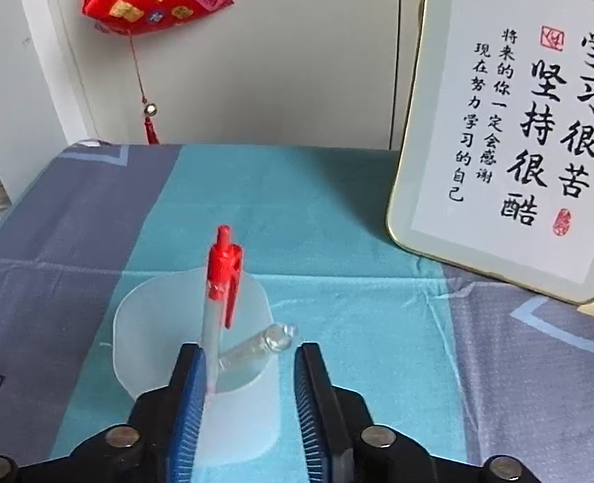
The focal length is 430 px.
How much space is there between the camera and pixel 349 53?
566 millimetres

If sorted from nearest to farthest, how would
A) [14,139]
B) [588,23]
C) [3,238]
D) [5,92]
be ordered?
[588,23] < [3,238] < [5,92] < [14,139]

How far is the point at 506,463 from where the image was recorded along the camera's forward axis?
6.8 centimetres

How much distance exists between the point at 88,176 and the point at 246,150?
0.581ft

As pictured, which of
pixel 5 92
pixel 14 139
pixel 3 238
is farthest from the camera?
pixel 14 139

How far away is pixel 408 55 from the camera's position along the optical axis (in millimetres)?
555

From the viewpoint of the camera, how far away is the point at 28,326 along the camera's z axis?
0.927 feet

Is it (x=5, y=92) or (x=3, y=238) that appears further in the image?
(x=5, y=92)

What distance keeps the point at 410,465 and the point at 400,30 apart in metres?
0.580

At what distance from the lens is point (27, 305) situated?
29.8 centimetres

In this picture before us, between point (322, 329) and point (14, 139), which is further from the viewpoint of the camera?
point (14, 139)

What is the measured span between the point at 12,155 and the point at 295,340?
2.393 ft

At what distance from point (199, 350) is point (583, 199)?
0.292 meters

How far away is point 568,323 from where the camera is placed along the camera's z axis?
0.279 m

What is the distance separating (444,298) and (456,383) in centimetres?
6.8

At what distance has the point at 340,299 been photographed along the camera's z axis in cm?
30.4

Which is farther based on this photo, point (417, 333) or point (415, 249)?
point (415, 249)

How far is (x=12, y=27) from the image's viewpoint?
1.656 feet

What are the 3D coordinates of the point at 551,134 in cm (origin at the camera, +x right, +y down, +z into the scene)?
(18.6, -7.6, 26.5)

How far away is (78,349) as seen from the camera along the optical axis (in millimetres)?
272

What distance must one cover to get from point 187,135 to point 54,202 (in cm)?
33.8

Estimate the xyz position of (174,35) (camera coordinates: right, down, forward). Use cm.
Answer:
(-17.6, -31.0, 56.8)

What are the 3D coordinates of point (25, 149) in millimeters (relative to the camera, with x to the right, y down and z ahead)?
(-509, -177, 679)
